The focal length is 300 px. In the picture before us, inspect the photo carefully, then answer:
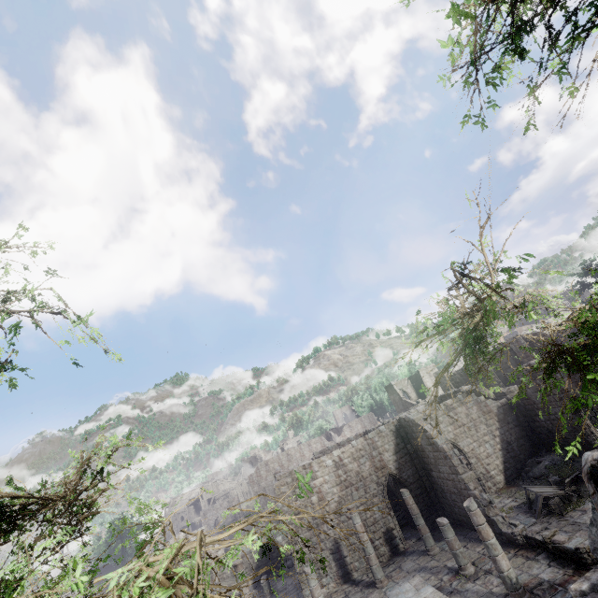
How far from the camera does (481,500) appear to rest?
1620cm

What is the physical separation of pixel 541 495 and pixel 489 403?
856 centimetres

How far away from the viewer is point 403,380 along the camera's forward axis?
48812mm

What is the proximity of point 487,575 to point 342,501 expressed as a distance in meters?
9.01

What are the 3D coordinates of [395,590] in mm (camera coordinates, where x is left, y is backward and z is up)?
(-4735, -14641, -14297)

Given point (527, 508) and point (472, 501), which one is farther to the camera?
point (527, 508)

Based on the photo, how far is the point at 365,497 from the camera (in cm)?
2067

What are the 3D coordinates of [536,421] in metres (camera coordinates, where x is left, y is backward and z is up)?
(-18.04, -22.69, -9.32)

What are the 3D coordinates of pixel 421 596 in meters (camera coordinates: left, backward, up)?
(-5.50, -13.38, -13.32)

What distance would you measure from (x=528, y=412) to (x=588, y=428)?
3.91m

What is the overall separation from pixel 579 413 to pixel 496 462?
658cm

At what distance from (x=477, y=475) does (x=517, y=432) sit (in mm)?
4979

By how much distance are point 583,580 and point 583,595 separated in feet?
0.78

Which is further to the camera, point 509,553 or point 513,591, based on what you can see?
point 509,553

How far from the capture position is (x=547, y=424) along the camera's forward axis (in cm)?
2192

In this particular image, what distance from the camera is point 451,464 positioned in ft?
58.1

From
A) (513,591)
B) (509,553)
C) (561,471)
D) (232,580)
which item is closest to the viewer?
(513,591)

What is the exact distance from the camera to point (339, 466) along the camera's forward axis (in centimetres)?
2145

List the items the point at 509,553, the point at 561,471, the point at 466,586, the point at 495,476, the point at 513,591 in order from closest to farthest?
the point at 513,591 → the point at 466,586 → the point at 509,553 → the point at 561,471 → the point at 495,476

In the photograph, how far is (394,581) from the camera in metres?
16.2

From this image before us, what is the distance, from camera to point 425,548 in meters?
17.4

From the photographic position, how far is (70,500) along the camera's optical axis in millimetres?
4141

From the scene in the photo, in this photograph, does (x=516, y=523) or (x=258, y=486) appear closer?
(x=516, y=523)
